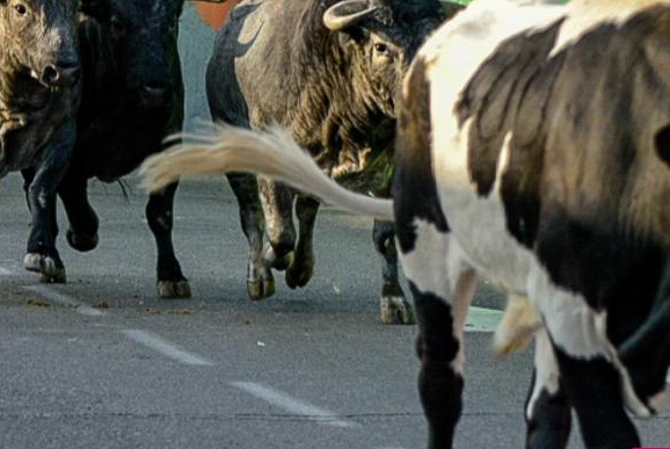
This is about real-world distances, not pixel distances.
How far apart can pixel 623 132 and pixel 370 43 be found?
6000 mm

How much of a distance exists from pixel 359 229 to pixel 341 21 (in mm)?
4966

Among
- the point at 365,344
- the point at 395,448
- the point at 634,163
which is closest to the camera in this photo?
the point at 634,163

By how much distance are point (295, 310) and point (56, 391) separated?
9.21 ft

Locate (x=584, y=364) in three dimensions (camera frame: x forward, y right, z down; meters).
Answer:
(6.70, 0.58, 0.33)

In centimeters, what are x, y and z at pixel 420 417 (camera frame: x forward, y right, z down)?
(1023, 30, 68)

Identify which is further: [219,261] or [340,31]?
[219,261]

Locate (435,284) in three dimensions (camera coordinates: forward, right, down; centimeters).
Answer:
(750, 26, 16)

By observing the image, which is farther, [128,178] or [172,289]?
[128,178]

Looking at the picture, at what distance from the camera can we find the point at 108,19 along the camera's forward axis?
46.4 feet

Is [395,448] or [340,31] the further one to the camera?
[340,31]

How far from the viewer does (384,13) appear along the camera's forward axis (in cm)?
1271

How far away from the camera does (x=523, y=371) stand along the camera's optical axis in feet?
37.8

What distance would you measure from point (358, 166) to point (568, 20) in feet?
19.6

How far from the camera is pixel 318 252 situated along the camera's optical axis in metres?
16.0

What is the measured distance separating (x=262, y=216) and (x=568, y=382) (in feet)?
23.8

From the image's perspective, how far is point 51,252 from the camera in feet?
45.7

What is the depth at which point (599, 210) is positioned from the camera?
6.72m

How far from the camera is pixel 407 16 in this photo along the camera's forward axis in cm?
1276

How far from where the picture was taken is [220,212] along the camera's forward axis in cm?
1812

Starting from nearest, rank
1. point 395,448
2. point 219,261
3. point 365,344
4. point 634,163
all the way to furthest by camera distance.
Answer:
point 634,163
point 395,448
point 365,344
point 219,261

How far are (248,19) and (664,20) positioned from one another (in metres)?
7.17

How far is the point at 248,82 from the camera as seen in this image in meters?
13.6
